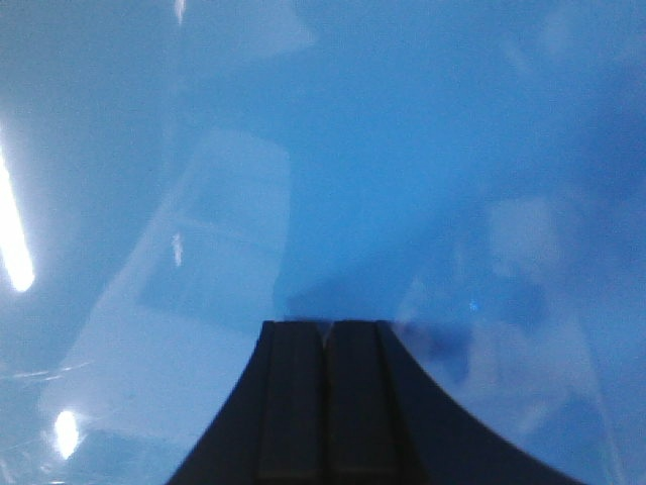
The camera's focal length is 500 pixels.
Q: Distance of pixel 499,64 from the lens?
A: about 93 millimetres
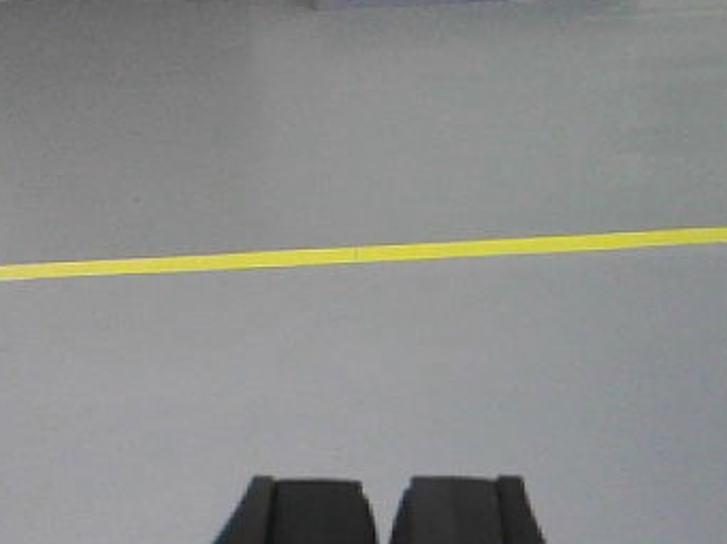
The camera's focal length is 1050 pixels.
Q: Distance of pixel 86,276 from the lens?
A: about 1907 millimetres
